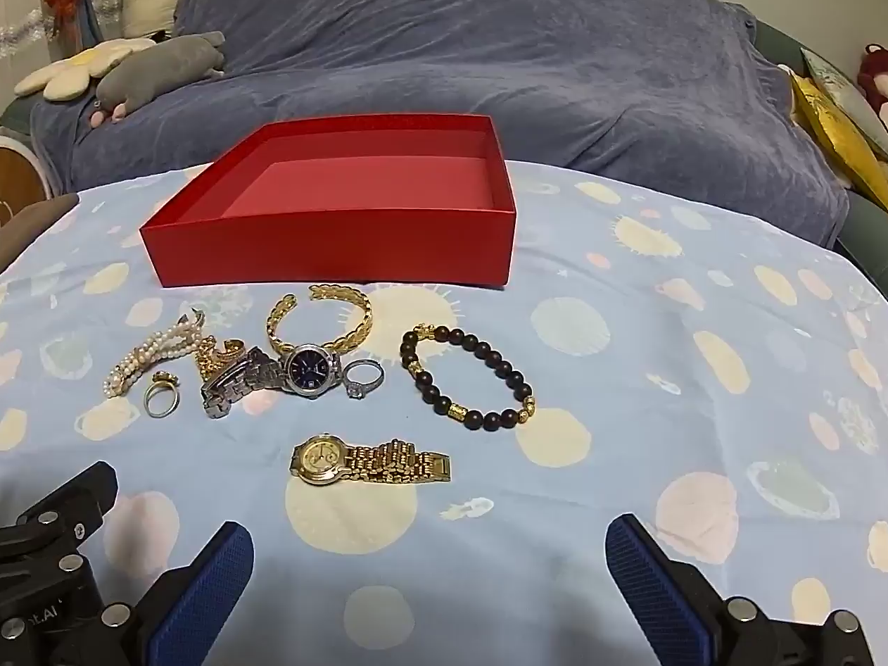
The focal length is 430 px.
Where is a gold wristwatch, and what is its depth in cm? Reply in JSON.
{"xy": [325, 459], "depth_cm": 17.1}
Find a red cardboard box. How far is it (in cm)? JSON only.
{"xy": [403, 220], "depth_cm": 22.2}
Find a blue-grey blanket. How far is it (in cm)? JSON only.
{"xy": [602, 68], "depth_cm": 84.2}
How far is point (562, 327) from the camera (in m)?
0.235
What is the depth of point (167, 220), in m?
0.252
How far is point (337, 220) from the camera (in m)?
0.224
